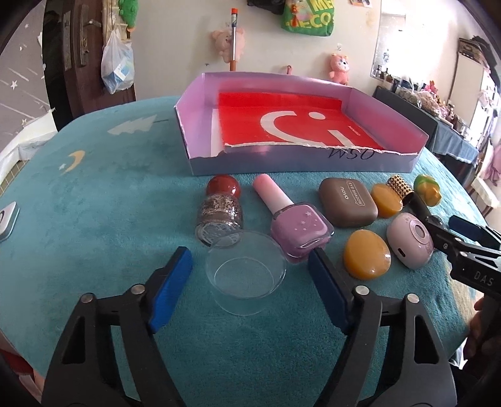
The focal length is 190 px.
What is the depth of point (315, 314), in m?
0.094
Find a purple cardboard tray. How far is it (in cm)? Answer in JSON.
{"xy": [402, 140], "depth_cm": 22.1}
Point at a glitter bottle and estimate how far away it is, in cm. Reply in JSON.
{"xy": [219, 216], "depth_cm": 11.3}
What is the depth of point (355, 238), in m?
0.114
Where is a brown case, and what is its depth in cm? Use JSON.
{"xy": [348, 204], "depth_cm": 13.6}
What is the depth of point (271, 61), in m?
1.001
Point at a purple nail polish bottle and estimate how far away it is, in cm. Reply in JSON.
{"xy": [300, 228], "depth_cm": 11.8}
